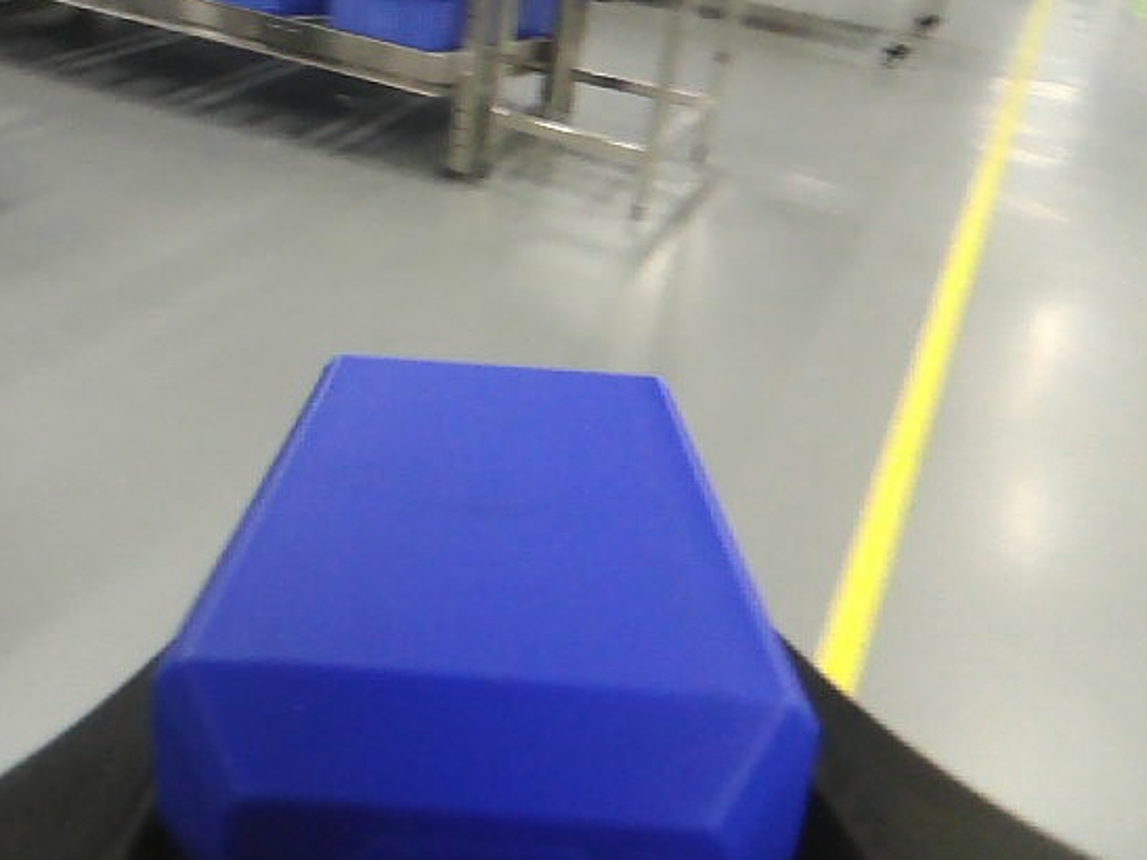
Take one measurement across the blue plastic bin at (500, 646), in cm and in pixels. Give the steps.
Physical size ≈ 4.8 cm
Endpoints: (170, 646), (783, 646)
Size in pixels = 783 - 170 = 613 px
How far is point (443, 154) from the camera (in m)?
3.09
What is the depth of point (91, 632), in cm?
143.6
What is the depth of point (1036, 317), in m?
2.55
